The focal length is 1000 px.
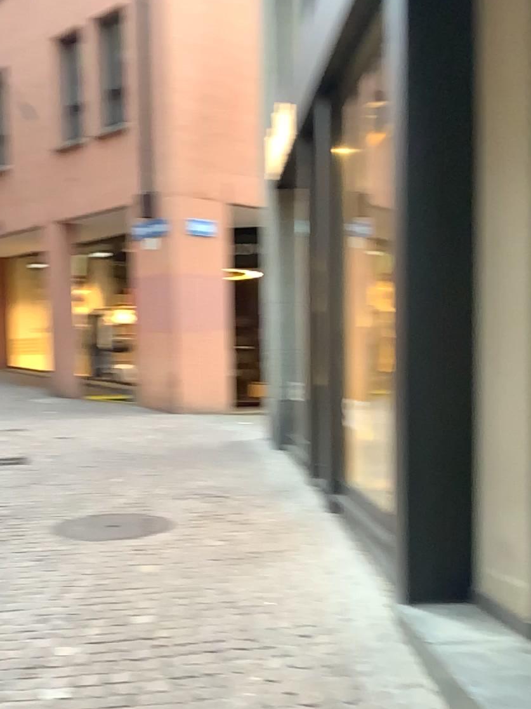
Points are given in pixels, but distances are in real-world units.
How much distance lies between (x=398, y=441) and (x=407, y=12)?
1684 mm

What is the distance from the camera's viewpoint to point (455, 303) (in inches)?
157

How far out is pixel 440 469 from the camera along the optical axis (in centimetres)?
397

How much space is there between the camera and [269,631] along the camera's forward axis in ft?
12.6

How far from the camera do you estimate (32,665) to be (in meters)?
3.57

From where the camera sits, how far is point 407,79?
13.3 ft

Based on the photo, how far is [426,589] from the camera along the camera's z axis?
3997 millimetres

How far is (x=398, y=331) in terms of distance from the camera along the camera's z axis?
4045mm

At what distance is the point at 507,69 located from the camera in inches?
142

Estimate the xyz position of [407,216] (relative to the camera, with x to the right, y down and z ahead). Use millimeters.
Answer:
(561, -537, 4017)

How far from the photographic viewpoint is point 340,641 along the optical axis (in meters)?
3.73

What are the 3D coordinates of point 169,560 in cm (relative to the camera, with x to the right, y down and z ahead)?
(-47, 102, 491)

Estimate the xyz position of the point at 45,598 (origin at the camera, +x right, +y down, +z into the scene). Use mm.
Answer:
(-970, 1075, 4374)
